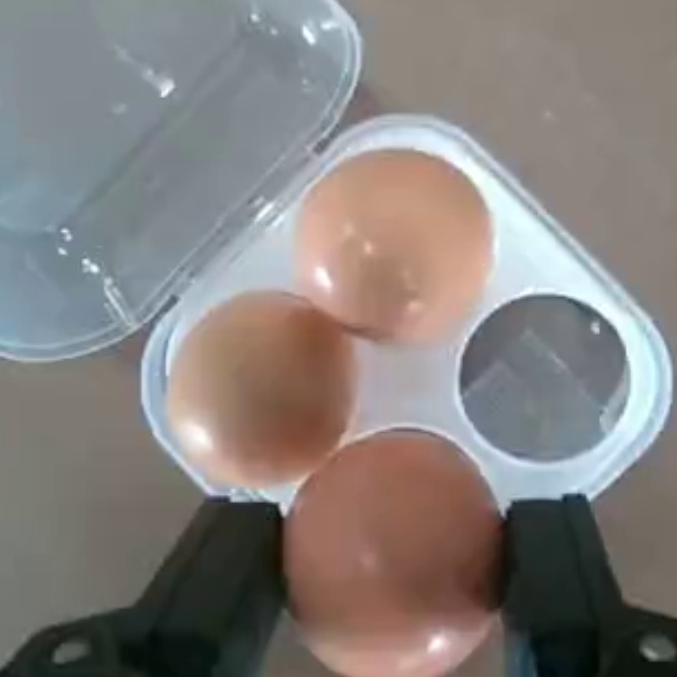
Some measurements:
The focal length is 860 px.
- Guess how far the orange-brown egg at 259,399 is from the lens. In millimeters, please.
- Approx. 183 millimetres.
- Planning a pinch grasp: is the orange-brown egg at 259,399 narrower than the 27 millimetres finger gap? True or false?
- False.
